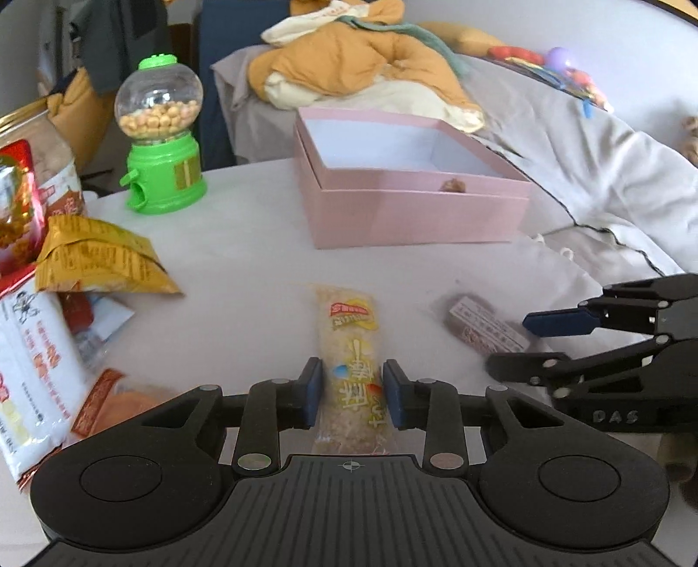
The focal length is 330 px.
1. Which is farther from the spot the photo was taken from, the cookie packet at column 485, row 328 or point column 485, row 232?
That's point column 485, row 232.
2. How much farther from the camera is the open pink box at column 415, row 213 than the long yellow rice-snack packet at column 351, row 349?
It's 9.9 centimeters deeper.
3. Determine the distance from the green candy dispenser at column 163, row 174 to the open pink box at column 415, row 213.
I get 22.4 centimeters.
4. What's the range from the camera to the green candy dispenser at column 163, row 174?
About 24.9 centimeters.
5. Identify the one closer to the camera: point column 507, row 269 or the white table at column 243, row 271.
Looks like the white table at column 243, row 271.
